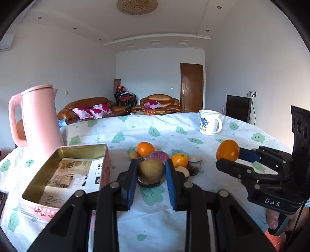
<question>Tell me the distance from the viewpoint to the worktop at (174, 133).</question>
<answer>48.3 cm</answer>
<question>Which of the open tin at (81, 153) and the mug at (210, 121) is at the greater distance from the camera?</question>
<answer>the mug</answer>
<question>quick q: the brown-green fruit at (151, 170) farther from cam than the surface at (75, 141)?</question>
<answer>no</answer>
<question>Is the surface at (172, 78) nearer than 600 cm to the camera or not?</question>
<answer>yes</answer>
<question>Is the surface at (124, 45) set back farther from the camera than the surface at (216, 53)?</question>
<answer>yes</answer>
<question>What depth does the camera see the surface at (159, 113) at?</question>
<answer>253.2 cm</answer>
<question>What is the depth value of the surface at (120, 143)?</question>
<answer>39.0 cm</answer>
